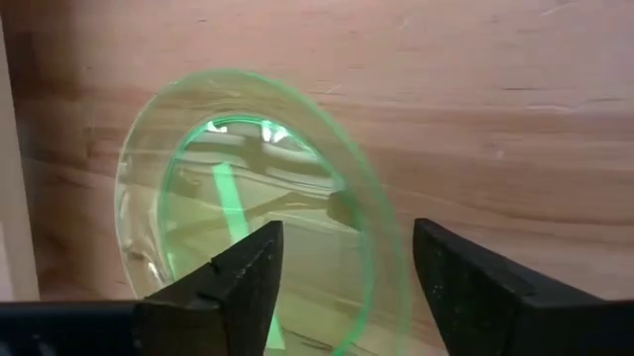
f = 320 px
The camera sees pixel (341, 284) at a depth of 12.9 centimetres.
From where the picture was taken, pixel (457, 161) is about 10.0 centimetres away.
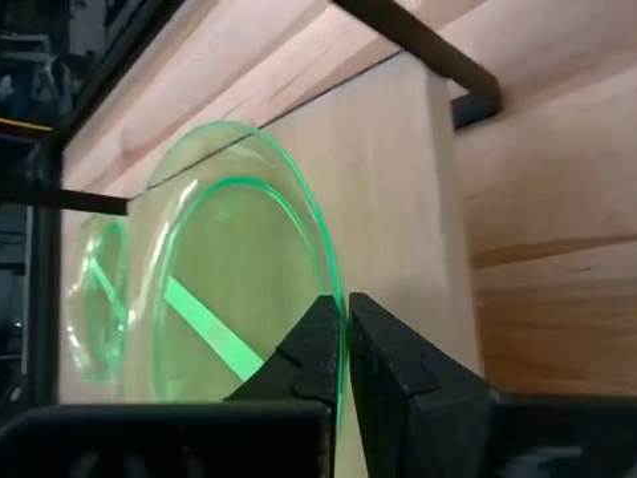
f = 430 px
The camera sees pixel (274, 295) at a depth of 14.5 centimetres.
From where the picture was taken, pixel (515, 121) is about 14.2 centimetres away.
